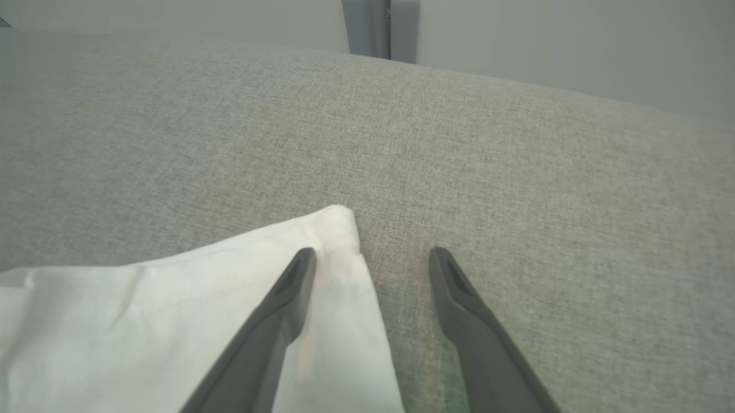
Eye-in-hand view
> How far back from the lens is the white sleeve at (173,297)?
I'd say 9.7 cm.
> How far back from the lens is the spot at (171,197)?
I'd say 12.2 cm.
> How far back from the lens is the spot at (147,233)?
I'd say 11.4 cm.
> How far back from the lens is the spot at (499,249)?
I'd say 10.7 cm.
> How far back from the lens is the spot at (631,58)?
I'd say 34.7 cm.
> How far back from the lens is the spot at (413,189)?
I'd say 12.0 cm.
